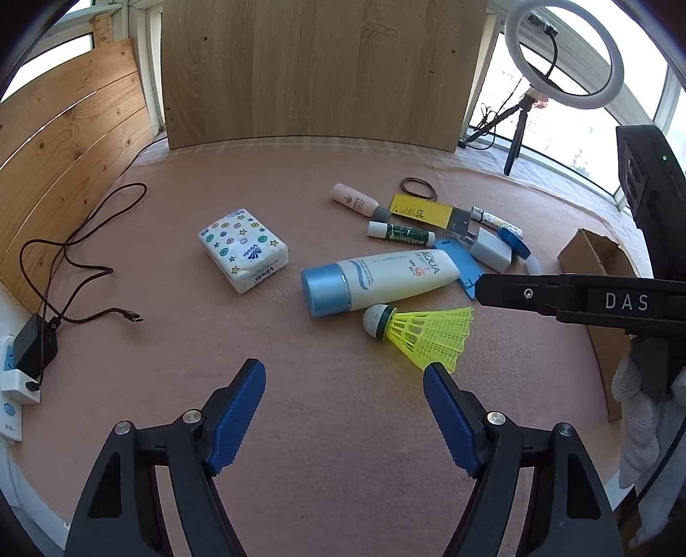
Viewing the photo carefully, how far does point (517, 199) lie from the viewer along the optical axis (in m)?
0.371

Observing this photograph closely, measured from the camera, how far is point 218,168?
0.323 m

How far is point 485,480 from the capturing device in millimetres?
46

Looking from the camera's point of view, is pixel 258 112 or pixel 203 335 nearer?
pixel 203 335

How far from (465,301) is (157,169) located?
0.490 metres

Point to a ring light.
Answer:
(562, 51)

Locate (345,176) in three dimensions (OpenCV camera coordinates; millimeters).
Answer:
(1, -155, 329)

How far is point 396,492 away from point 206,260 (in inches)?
10.03

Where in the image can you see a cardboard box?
(596, 261)

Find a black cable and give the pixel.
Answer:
(88, 270)

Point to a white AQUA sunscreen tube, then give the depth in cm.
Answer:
[377,279], 20.4 cm

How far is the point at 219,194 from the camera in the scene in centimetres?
28.8

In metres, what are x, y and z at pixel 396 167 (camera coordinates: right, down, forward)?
(0.078, -0.188, 0.359)

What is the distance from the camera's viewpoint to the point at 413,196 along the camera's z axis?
0.317 metres

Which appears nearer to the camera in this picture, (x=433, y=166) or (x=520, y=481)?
(x=520, y=481)

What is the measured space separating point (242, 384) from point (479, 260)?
0.873ft

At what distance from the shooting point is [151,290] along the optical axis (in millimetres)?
203

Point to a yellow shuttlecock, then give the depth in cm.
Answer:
(424, 332), 17.6 cm

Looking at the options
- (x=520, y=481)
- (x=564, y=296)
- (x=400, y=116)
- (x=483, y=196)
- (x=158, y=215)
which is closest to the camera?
(x=564, y=296)

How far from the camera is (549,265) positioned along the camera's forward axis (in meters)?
0.287

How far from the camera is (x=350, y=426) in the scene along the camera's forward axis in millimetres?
166

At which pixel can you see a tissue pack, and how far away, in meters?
(243,254), 0.202 meters

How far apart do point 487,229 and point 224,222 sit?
0.313m
